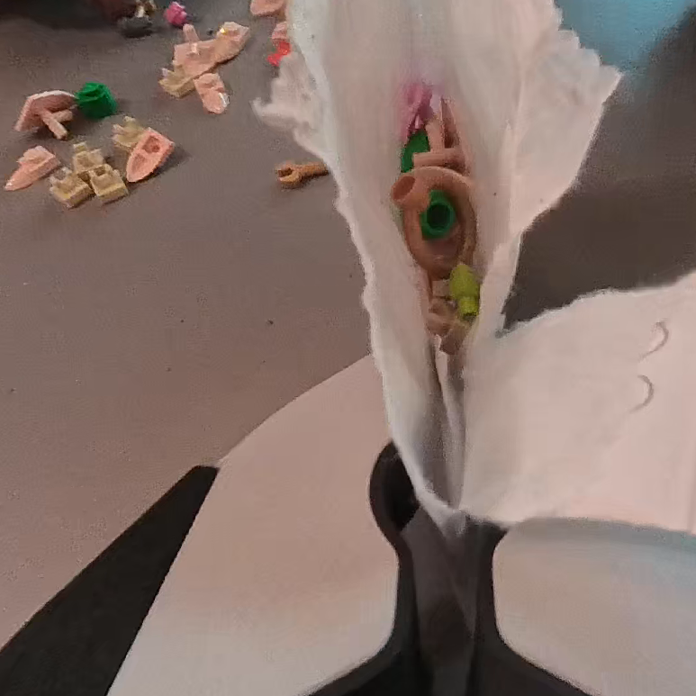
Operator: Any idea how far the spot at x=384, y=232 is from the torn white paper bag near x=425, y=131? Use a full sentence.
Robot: The vector from the spot at x=384, y=232 to the torn white paper bag near x=425, y=131 has a length of 0.6in.
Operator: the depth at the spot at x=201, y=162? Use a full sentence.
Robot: The spot at x=201, y=162 appears at a camera distance of 8.7in.
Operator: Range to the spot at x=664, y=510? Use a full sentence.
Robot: The range from the camera to the spot at x=664, y=510 is 2.6in.
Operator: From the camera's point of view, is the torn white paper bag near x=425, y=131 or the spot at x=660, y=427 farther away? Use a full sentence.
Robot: Seen from the camera, of the spot at x=660, y=427 and the torn white paper bag near x=425, y=131 the further one is the torn white paper bag near x=425, y=131.
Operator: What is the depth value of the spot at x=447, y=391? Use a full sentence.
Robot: From where the picture was taken, the spot at x=447, y=391 is about 3.5in away.
